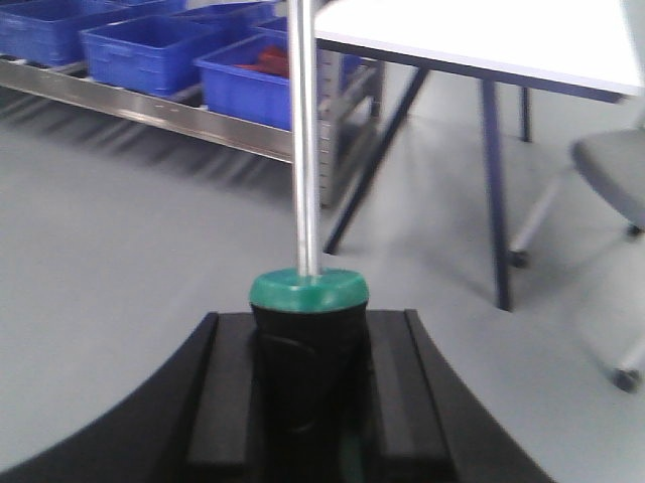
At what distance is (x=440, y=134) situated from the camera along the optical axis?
7.333 ft

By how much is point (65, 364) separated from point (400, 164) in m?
1.386

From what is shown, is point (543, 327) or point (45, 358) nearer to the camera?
point (45, 358)

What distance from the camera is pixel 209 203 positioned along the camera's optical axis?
1.818 metres

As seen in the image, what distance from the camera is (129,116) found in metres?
1.713

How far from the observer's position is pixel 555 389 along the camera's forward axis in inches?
50.09

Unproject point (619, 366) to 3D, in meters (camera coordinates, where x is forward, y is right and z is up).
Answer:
(1.290, 0.790, -0.379)

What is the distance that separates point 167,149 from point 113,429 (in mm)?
2116

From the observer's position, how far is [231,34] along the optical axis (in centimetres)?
195.8

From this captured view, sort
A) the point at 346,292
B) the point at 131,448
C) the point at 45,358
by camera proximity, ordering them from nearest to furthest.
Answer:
the point at 131,448 → the point at 346,292 → the point at 45,358

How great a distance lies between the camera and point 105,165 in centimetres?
198.2

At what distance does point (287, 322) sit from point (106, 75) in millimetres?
1841

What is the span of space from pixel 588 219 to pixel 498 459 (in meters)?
1.989

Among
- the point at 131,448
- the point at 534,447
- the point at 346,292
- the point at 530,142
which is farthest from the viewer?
the point at 530,142

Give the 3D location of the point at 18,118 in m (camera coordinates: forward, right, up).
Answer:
(2.220, -1.295, 0.449)

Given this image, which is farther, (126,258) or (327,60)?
(126,258)

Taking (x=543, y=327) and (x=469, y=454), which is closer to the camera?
(x=469, y=454)

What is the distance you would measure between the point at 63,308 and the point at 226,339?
1512 mm

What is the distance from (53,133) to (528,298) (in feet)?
6.429

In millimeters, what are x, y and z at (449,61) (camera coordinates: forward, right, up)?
(1048, 289, 330)

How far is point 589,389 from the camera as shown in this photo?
1276mm

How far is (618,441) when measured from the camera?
1.175 metres

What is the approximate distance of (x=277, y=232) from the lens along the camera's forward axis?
170.3 centimetres
